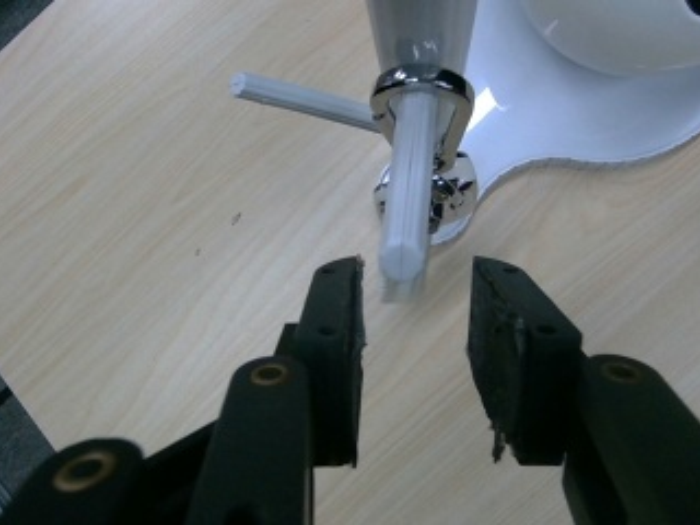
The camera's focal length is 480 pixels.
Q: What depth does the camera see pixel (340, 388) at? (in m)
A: 0.076 m
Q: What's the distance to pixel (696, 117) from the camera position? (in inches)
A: 10.1 in
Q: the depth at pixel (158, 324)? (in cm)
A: 31.7 cm
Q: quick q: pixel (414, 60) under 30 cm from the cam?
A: yes
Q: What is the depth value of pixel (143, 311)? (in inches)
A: 12.6 in
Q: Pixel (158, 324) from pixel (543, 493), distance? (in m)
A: 0.260 m
